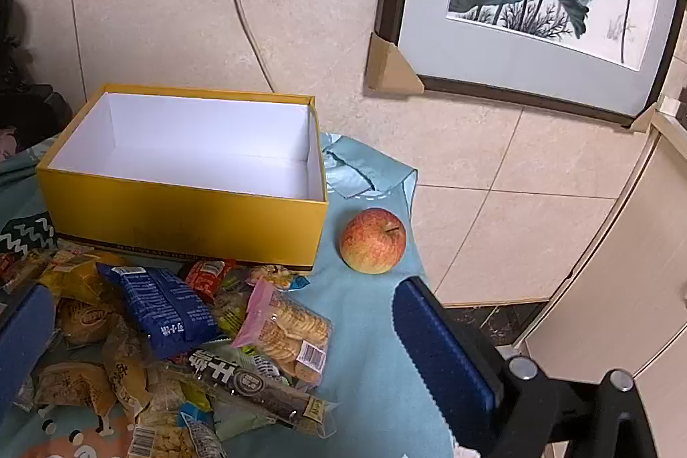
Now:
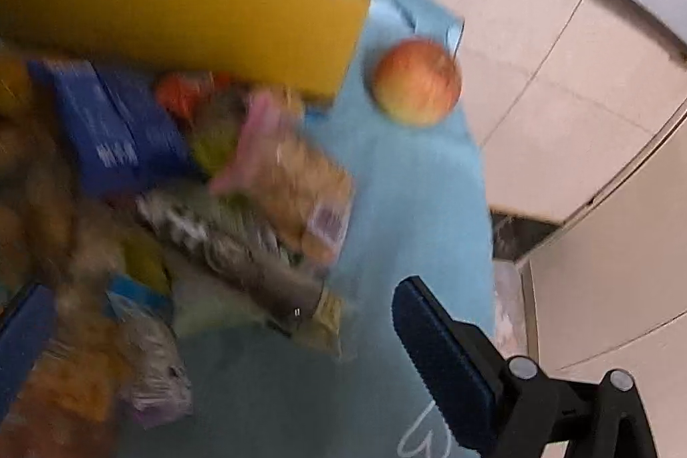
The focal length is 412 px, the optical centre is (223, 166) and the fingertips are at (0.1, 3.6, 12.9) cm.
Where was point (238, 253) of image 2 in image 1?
[254, 382]
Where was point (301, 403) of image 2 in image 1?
out of view
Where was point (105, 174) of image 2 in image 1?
[165, 340]
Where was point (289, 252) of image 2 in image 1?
[287, 378]
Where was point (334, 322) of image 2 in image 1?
[318, 416]
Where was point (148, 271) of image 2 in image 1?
[198, 399]
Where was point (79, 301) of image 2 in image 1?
[157, 420]
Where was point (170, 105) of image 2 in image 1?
[197, 288]
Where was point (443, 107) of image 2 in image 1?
[392, 259]
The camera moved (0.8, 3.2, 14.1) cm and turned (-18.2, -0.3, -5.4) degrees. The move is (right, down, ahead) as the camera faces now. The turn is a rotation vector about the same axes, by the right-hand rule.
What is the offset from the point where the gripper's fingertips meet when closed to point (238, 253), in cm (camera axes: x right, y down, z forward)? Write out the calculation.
Same point in image 1: (254, 382)
Lens distortion: too large to triangulate
Estimated depth: about 20.8 cm
Right of the camera = (x - centre x) * depth / focal length = (238 - 223) * 20.8 / 412 = 0.8 cm
Down from the camera = (y - centre y) * depth / focal length = (253 - 166) * 20.8 / 412 = 4.4 cm
From the fingertips = (right, down, depth) - fingertips = (0.8, 4.4, 20.8) - (0.1, 3.6, 12.9) = (0.7, 0.8, 7.9) cm
Between the fingers? no
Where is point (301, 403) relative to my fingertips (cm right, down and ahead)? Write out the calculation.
Same point in image 1: out of view, so can't triangulate
Estimated depth: about 20.8 cm
Right of the camera: about 4.6 cm
Down from the camera: about 13.8 cm
From the fingertips = (right, down, depth) - fingertips = (4.6, 13.8, 20.8) - (0.1, 3.6, 12.9) = (4.5, 10.2, 7.9) cm
Between the fingers? no
